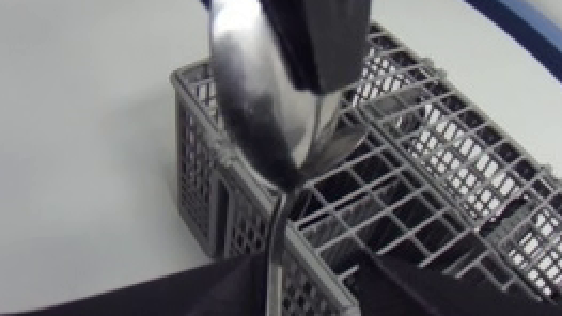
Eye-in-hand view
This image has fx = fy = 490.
<question>Quick sanity check: the spot at (332, 33) more than 0.16 metres out from the camera? Return a boolean.</question>
<answer>False</answer>
<question>How much further from the lens than the spot at (531, 161) is the spot at (18, 255)? Use a full sentence.</question>
<answer>From the viewpoint, the spot at (18, 255) is farther than the spot at (531, 161) by approximately 0.043 metres.</answer>
<question>Compare the depth of the spot at (385, 206) and the spot at (127, 186); which is closer to the camera? Use a full sentence.</question>
<answer>Of the spot at (385, 206) and the spot at (127, 186), the one in front from the camera's view is the spot at (385, 206).</answer>
